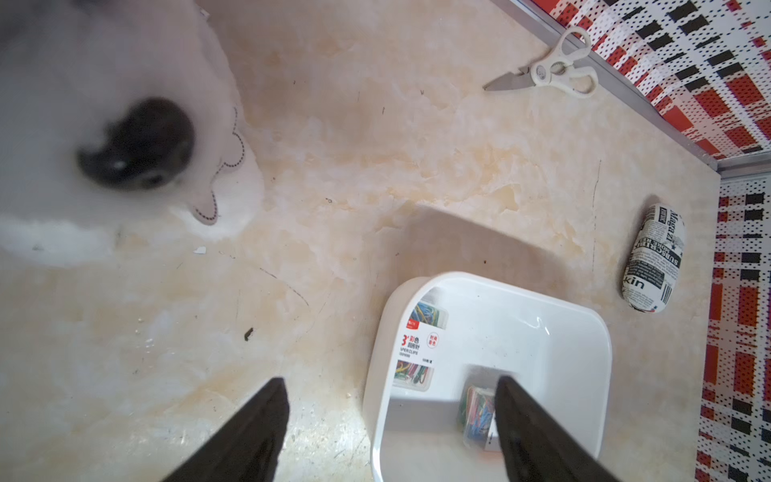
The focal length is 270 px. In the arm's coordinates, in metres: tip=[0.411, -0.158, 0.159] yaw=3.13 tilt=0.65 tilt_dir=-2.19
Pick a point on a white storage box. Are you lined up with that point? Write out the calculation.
White storage box: pixel (520, 335)
Going straight down, the gripper lands at: (320, 311)
Offset right in the image: about 0.220 m
Offset up in the image: about -0.040 m
Image right, in the arm's axes = (cos(yaw), sin(yaw)) = (cos(3.13), sin(3.13)) = (-1.000, 0.012)
Image up, in the arm's axes = (-sin(yaw), cos(yaw)) = (-0.012, -1.000)
Move = offset right * image right + offset up * image up = 0.220 * (-1.000, 0.012) + (-0.040) * (-0.012, -1.000) = (-0.220, 0.043) m
New position = tip + move = (0.411, -0.158) + (-0.220, 0.043) = (0.191, -0.115) m
Distance to move = sqrt((-0.220)^2 + 0.043^2) = 0.224 m
Lined up (within 0.02 m)? 0.224 >= 0.02, so no
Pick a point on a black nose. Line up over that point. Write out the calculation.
Black nose: pixel (157, 138)
Going straight down, the gripper lands at: (320, 311)
Offset right in the image: about -0.062 m
Offset up in the image: about 0.068 m
Image right, in the arm's axes = (cos(yaw), sin(yaw)) = (cos(3.13), sin(3.13)) = (-1.000, 0.012)
Image up, in the arm's axes = (-sin(yaw), cos(yaw)) = (-0.012, -1.000)
Move = offset right * image right + offset up * image up = -0.062 * (-1.000, 0.012) + 0.068 * (-0.012, -1.000) = (0.061, -0.069) m
New position = tip + move = (0.411, -0.158) + (0.061, -0.069) = (0.472, -0.227) m
Distance to move = sqrt(0.061^2 + (-0.069)^2) = 0.092 m
Lined up to begin with (within 0.02 m)? 0.092 >= 0.02, so no
